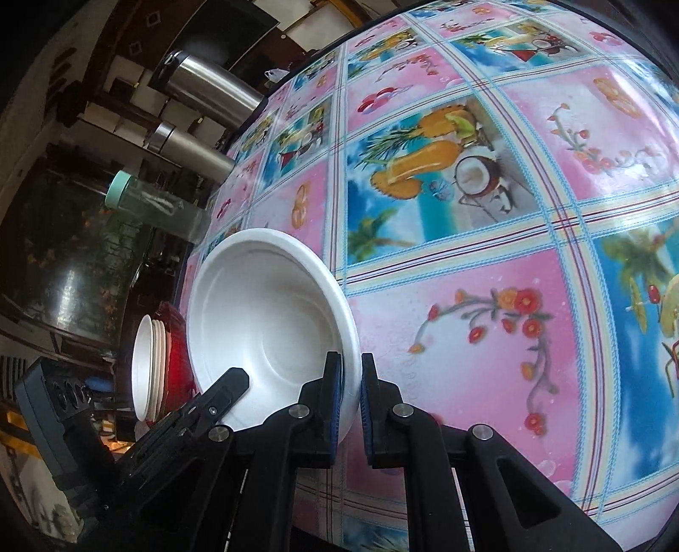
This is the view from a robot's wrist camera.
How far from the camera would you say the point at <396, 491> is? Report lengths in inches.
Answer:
4.3 inches
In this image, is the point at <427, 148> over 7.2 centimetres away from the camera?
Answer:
yes
